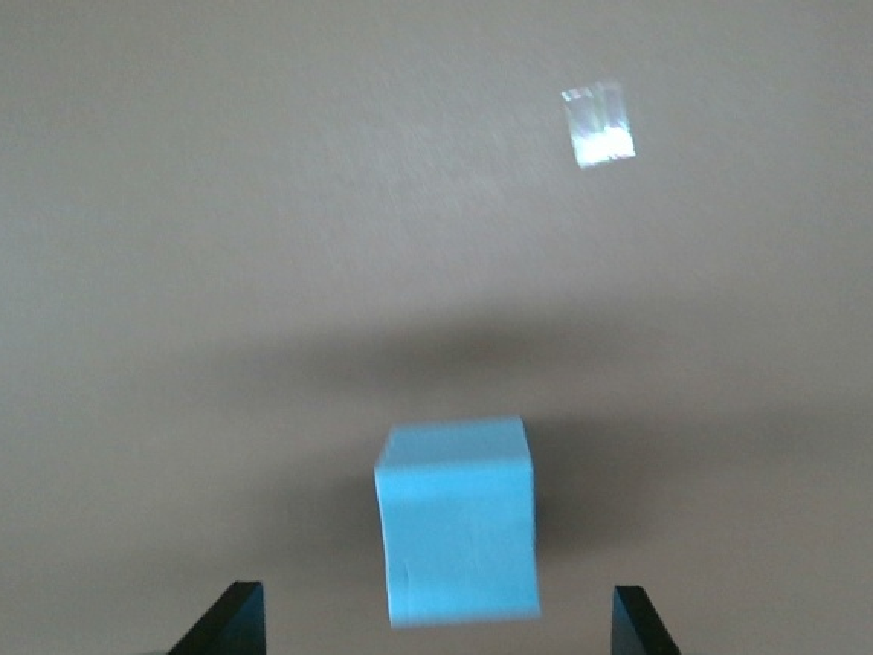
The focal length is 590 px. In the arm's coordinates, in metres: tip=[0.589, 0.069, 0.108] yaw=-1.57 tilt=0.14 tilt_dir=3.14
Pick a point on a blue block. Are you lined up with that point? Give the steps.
Blue block: pixel (454, 481)
Going straight down, the gripper lands at: (447, 526)
Offset right in the image ≈ 0.002 m
Offset up in the image ≈ 0.015 m
Image right, in the arm's axes = (cos(yaw), sin(yaw)) = (cos(-1.57), sin(-1.57)) = (0.001, -1.000)
Image up, in the arm's axes = (-sin(yaw), cos(yaw)) = (1.000, 0.001)
Move = offset right × image right + offset up × image up = 0.002 × (0.001, -1.000) + 0.015 × (1.000, 0.001) = (0.015, -0.002) m
New position = tip + move = (0.589, 0.069) + (0.015, -0.002) = (0.604, 0.067) m
Length of the move = √(0.015² + (-0.002)²) = 0.015 m
Lined up (within 0.02 m)? 0.015 < 0.02, so yes
